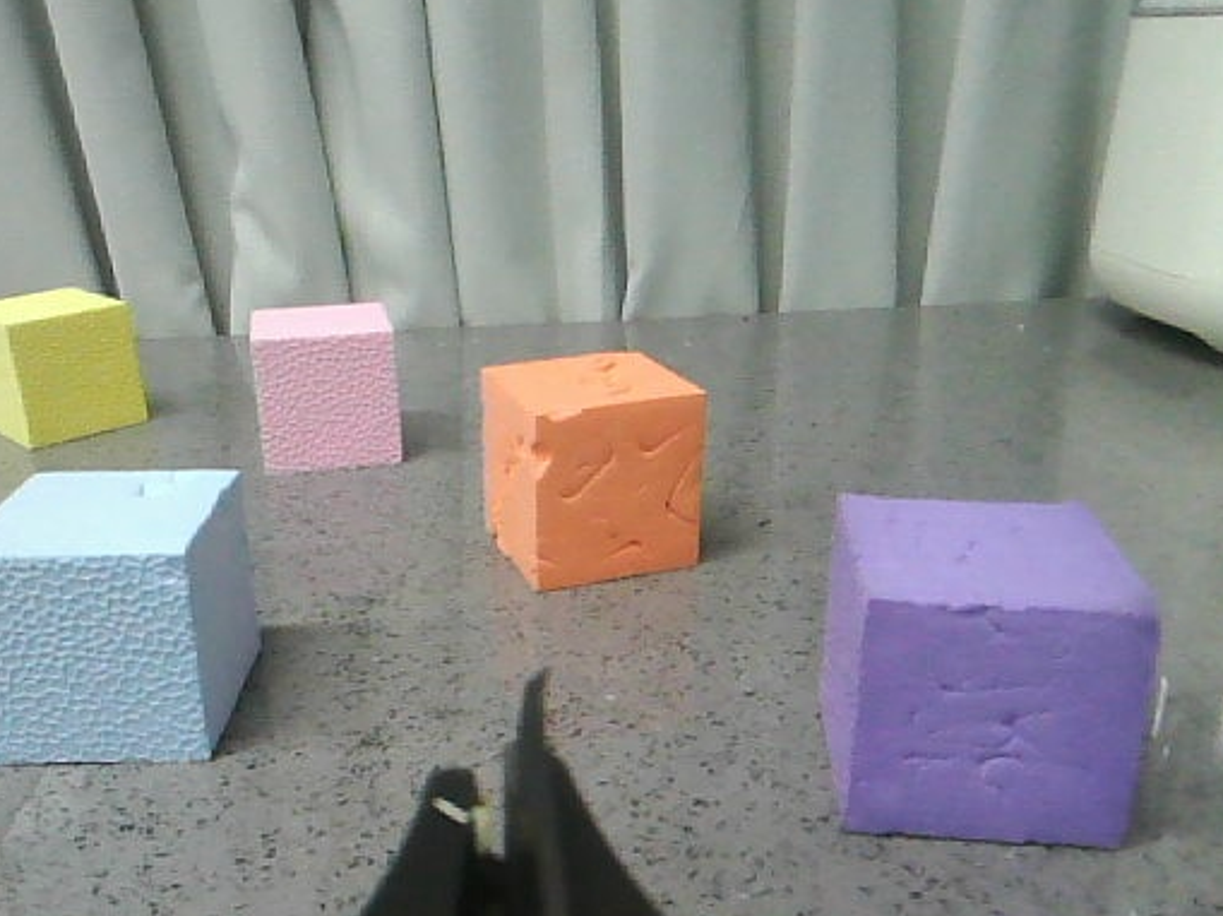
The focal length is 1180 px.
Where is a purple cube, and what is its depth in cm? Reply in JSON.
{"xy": [991, 667], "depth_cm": 24.7}
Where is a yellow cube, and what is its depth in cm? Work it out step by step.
Position in the image: (56, 371)
Edges: (40, 294), (66, 441)
Size in the image = √((66 - 40)² + (441 - 294)²) = 149 px
Real size ≈ 7.3 cm
Distance from the camera = focal length · real size / size in the image = 1180 · 7.3 / 149 = 57.8 cm
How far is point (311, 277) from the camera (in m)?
0.74
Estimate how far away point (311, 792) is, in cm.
29.3
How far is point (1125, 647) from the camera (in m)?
0.24
